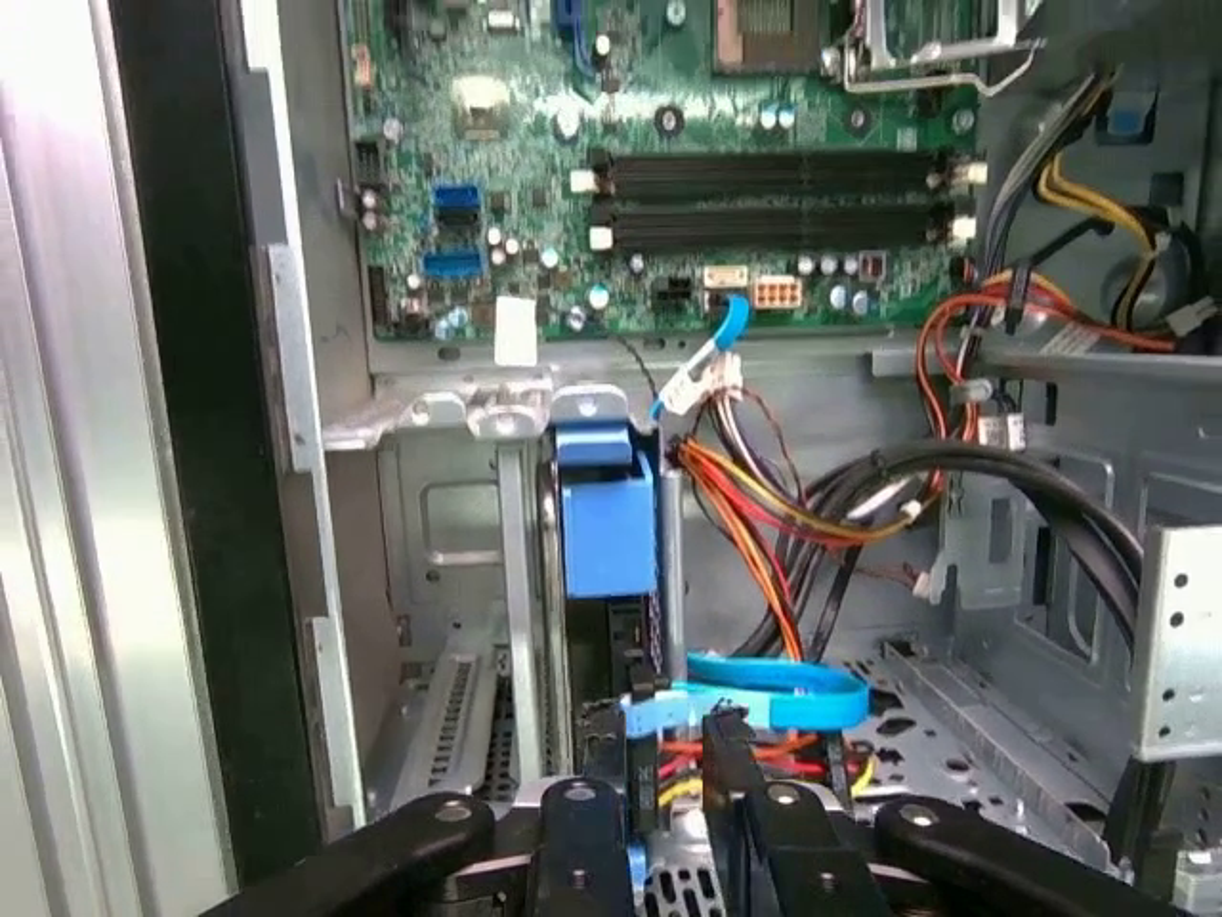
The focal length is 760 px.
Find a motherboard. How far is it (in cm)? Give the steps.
Pixel: (608, 167)
Edge pixels: (354, 170), (961, 170)
Span in the image = 961 - 354 = 607 px
Physical span ≈ 23.1 cm
Distance from the camera = focal length · physical span / span in the image = 760 · 23.1 / 607 = 28.9 cm
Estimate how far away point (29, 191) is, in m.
0.292
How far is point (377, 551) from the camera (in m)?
0.305
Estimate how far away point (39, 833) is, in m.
0.336
